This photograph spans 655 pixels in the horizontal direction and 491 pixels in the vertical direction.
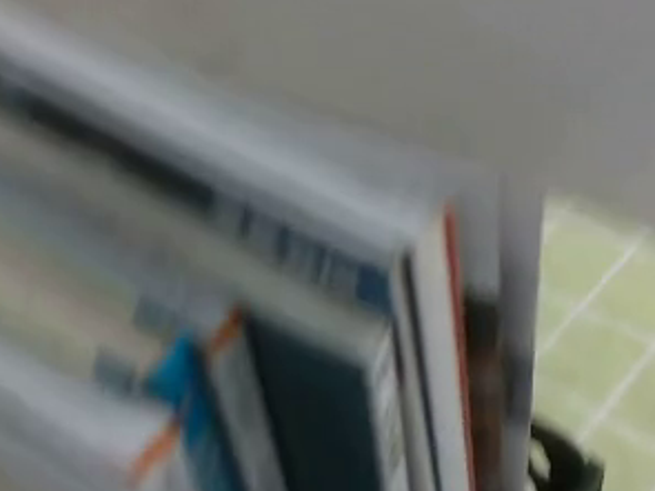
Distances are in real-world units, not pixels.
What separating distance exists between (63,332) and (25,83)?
86 mm

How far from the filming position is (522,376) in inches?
16.16

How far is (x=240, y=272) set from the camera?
321mm

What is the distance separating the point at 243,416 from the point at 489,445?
11.8cm

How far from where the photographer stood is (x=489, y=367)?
39.5 centimetres

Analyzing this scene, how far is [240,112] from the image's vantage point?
13.31 inches

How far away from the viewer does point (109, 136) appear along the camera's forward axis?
341 millimetres

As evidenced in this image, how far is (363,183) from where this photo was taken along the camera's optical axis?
31.9 centimetres

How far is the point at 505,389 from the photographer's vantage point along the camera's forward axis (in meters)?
0.41

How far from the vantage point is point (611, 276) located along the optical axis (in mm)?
707

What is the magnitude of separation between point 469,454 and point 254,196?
0.436ft

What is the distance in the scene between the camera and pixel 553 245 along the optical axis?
28.57 inches

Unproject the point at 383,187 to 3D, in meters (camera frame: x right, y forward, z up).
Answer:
(0.013, 0.320, 0.013)

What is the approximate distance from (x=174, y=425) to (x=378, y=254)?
0.06 metres

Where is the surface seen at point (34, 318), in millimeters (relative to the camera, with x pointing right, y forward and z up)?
(-65, 297, -16)

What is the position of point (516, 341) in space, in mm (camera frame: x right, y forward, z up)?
(54, 397, -28)
